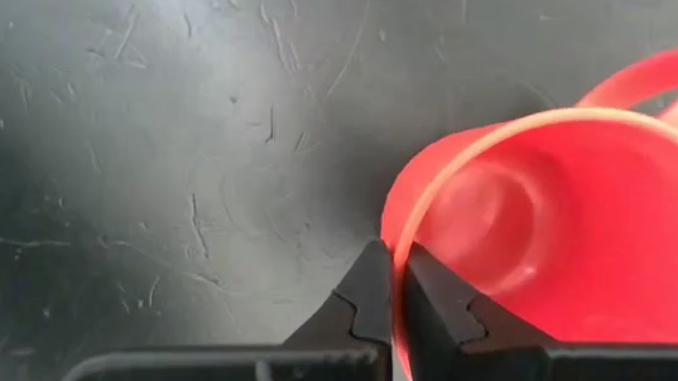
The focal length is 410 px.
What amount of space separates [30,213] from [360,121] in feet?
0.507

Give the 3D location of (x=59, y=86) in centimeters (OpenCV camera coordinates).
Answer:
(-12.2, -4.6, 18.3)

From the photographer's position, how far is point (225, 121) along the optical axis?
0.592 feet

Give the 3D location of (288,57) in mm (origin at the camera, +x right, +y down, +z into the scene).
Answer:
(-22, -57, 177)

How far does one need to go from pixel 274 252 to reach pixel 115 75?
0.104 metres

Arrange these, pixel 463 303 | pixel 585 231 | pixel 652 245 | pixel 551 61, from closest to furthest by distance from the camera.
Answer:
pixel 463 303, pixel 652 245, pixel 585 231, pixel 551 61

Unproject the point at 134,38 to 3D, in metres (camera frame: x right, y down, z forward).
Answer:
(-0.088, -0.066, 0.179)

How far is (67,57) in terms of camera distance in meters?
0.182

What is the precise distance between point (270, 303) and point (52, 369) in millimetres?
109

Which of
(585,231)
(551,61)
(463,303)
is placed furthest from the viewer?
(551,61)

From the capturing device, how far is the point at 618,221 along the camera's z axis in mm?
128

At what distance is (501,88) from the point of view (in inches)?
6.80

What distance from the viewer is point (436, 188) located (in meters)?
0.090

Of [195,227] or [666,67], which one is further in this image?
[195,227]

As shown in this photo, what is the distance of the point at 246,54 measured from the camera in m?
0.178

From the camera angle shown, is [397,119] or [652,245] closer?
[652,245]

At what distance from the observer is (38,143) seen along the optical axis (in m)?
0.186

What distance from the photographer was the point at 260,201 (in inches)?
7.20

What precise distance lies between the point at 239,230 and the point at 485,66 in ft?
0.424

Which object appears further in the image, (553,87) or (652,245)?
(553,87)

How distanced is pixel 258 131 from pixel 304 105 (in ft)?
0.077

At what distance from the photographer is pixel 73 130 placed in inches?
7.27

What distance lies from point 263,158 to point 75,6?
104 mm
